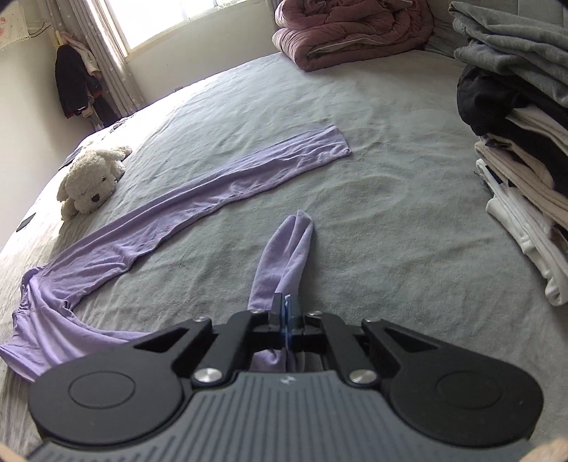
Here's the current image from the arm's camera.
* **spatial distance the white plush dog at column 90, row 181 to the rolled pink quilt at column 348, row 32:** 81 cm
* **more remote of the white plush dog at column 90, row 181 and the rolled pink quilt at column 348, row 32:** The rolled pink quilt
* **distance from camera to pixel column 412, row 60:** 55 cm
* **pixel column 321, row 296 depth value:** 20 cm
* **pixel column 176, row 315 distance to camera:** 22 cm
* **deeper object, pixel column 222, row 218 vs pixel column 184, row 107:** Pixel column 184, row 107
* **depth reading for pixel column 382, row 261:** 21 cm
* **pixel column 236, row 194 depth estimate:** 33 cm
